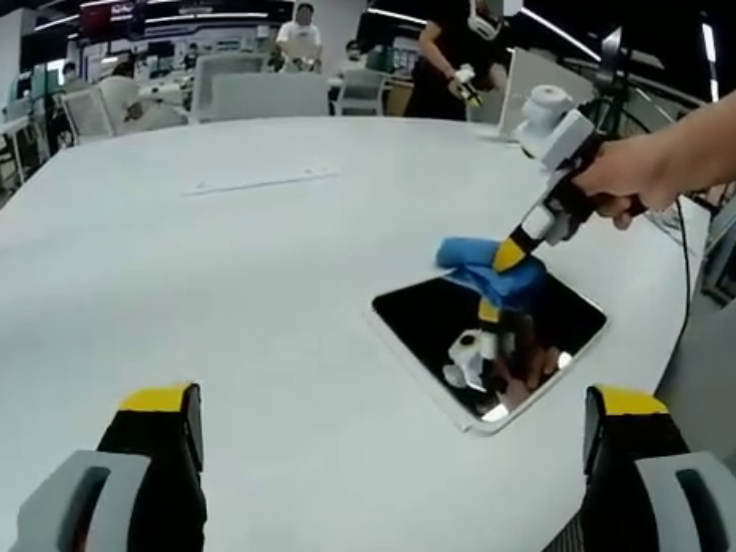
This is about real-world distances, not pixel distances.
Straight-line distance, point x=387, y=357 to point x=147, y=446: 22.0 cm.
The camera's distance to point x=143, y=70 comes out to 384.6 cm.
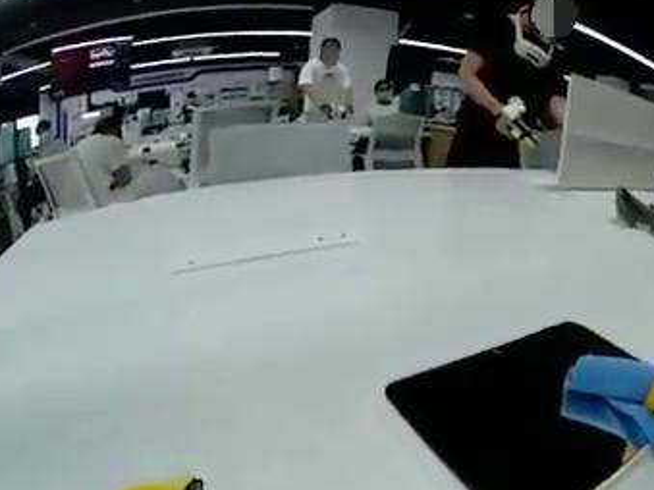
Straight-line distance, point x=143, y=45 to point x=635, y=168: 610.5 cm.
The camera's distance to point x=635, y=168 comes out to 117.3 cm.
